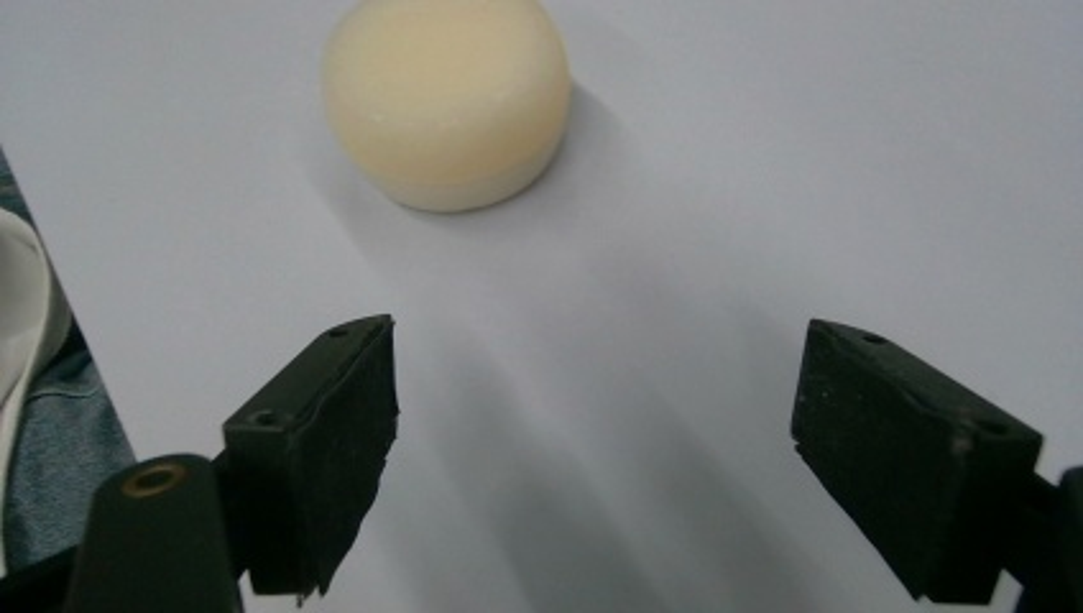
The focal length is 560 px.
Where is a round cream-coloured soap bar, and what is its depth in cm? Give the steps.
Position in the image: (445, 70)
Edge pixels: (328, 105), (568, 105)
Apparent span = 568 - 328 = 240 px
True span ≈ 6.2 cm
Distance = focal length * true span / apparent span = 560 * 6.2 / 240 = 14.5 cm
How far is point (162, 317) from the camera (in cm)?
15.0
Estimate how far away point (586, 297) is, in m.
0.14
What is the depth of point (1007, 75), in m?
0.17
